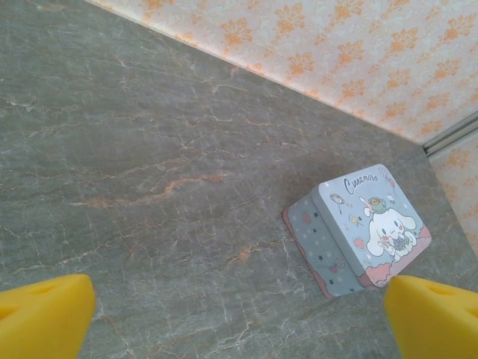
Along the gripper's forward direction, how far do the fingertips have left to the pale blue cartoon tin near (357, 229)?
20.9 cm
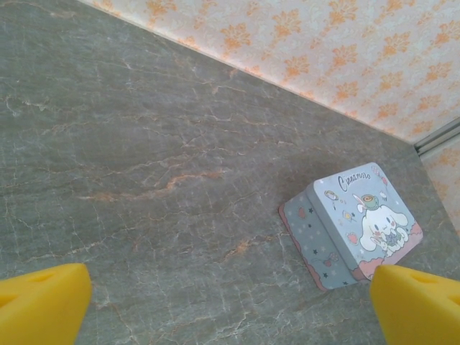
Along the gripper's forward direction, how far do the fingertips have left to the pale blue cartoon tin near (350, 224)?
20.8 cm
